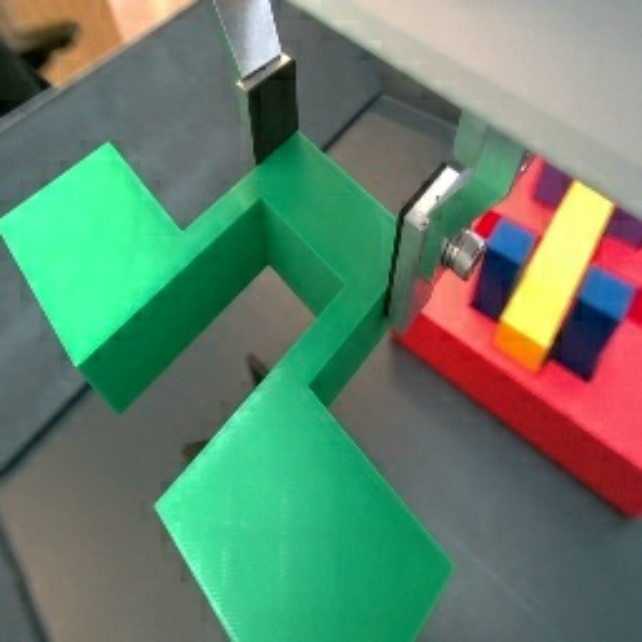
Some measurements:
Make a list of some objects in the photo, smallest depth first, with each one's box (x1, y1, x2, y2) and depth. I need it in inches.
- blue block: [552, 266, 634, 379], 10.8 in
- red block: [396, 160, 642, 517], 11.4 in
- yellow block: [494, 183, 614, 371], 12.1 in
- blue block: [471, 218, 537, 321], 12.2 in
- red block: [627, 288, 642, 326], 14.2 in
- purple block: [604, 208, 642, 248], 14.3 in
- purple block: [534, 163, 572, 208], 15.3 in
- red block: [474, 211, 502, 238], 16.3 in

